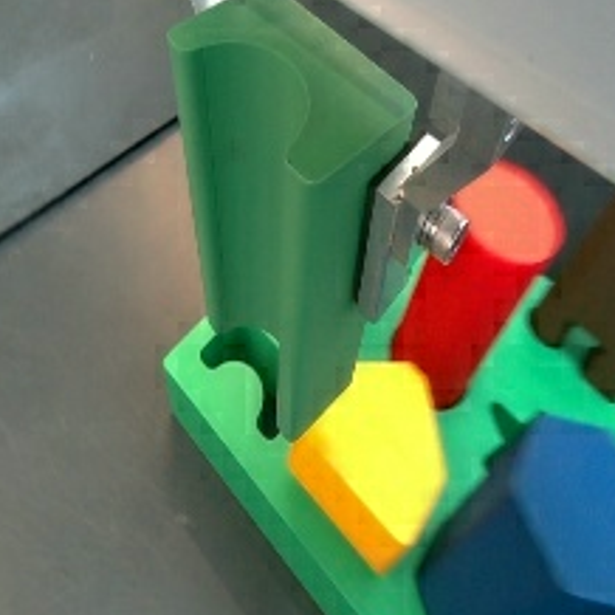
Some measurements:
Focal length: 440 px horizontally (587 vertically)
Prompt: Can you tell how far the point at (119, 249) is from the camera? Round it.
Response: Somewhere near 36cm.

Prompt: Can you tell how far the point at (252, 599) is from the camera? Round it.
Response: Somewhere near 26cm.

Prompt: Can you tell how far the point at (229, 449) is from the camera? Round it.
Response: Somewhere near 24cm.

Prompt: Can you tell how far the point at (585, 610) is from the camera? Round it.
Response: Somewhere near 14cm.

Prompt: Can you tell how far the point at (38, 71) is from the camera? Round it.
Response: Somewhere near 36cm.

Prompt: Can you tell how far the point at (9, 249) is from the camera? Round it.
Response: Somewhere near 34cm.

